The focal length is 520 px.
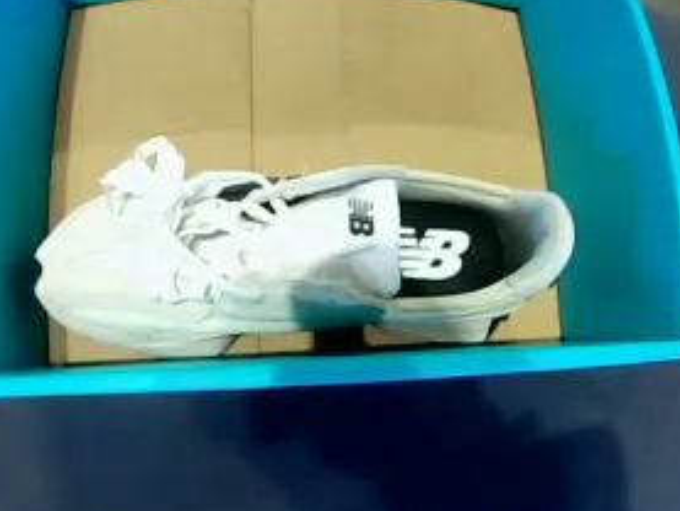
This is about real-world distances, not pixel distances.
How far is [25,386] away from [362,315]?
152 millimetres

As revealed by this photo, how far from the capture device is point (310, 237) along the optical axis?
0.23m

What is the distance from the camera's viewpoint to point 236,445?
311 millimetres

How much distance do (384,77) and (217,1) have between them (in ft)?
0.46

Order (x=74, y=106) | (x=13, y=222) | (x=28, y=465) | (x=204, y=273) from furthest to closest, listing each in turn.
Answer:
(x=74, y=106) > (x=28, y=465) > (x=13, y=222) > (x=204, y=273)

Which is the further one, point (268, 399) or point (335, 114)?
point (335, 114)

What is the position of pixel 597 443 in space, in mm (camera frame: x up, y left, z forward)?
(-133, -197, 337)

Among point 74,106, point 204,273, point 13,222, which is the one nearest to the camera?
point 204,273

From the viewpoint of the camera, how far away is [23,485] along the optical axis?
0.29 metres

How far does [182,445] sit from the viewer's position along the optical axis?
307mm

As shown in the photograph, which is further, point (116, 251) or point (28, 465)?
point (28, 465)

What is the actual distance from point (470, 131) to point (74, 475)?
14.45 inches

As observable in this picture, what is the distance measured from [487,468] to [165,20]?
0.40m

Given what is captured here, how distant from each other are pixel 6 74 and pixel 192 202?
0.16 metres

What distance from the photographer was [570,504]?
327mm

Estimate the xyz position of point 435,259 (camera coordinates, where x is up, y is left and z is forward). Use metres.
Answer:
(-0.001, -0.054, 0.293)

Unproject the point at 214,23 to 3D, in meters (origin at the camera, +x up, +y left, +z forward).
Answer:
(0.177, 0.089, 0.353)

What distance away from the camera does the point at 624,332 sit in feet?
0.88

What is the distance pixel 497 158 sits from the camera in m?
0.36

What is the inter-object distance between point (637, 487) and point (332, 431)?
25.5cm

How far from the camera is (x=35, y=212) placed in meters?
0.30

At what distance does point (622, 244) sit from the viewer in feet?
0.90

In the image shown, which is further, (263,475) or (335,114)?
(335,114)
